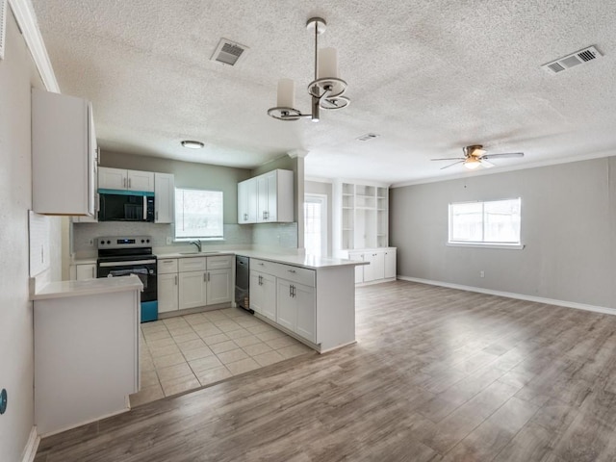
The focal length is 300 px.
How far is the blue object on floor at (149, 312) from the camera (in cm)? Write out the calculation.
Endpoints: (149, 301), (149, 322)
Physical size ≈ 29.6 cm
Apparent size = 322 − 301 = 21 px
Depth = focal length × physical size / apparent size = 300 × 29.6 / 21 = 422.9 cm
